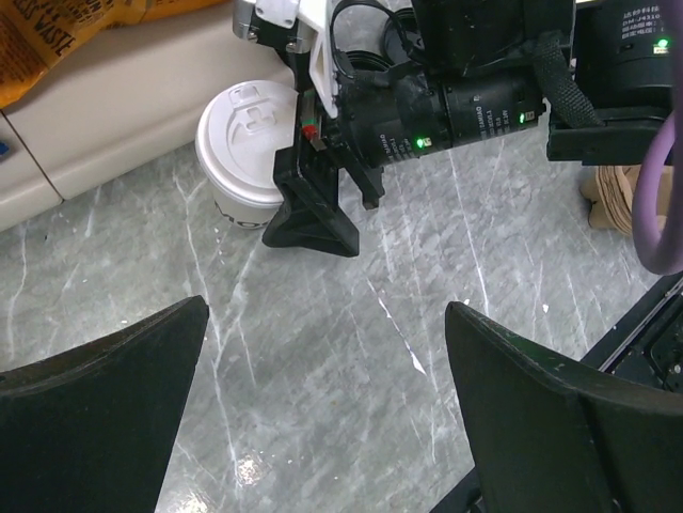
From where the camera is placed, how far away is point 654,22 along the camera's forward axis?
194mm

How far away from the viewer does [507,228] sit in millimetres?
481

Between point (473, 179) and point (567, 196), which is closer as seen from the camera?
point (473, 179)

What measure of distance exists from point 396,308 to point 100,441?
0.345 meters

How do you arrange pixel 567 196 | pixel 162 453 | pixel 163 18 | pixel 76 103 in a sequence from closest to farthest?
pixel 162 453, pixel 76 103, pixel 163 18, pixel 567 196

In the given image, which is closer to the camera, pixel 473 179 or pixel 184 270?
pixel 184 270

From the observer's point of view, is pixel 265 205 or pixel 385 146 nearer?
pixel 385 146

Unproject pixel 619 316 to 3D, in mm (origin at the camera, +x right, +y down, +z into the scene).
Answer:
(345, 71, 510)

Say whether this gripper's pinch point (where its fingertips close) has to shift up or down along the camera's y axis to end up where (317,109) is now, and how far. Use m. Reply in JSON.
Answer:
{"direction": "up", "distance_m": 0.101}

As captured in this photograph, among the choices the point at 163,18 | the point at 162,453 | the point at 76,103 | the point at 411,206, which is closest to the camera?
the point at 162,453

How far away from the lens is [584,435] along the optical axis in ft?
0.212

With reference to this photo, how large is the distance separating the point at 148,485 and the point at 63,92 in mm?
340

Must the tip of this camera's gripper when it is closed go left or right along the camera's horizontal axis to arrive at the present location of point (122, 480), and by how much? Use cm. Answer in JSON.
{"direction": "left", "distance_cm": 4.4}

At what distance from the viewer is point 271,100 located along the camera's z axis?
286 mm

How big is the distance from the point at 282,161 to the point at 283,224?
0.071m

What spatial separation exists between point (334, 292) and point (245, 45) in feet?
0.812

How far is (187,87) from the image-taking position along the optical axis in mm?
366

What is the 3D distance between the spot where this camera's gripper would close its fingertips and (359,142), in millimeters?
138

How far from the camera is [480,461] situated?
0.111 meters

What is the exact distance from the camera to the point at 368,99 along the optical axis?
245mm

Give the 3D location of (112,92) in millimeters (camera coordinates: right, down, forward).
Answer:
(-189, -138, 343)

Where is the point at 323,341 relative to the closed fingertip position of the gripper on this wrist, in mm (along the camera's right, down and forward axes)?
(-9, 58, 234)

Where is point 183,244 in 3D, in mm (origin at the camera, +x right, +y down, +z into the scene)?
(-136, -13, 361)

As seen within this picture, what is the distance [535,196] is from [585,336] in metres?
0.175

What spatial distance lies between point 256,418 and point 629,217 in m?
0.446

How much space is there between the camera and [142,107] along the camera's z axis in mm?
349

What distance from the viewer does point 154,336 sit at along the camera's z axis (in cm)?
11.0
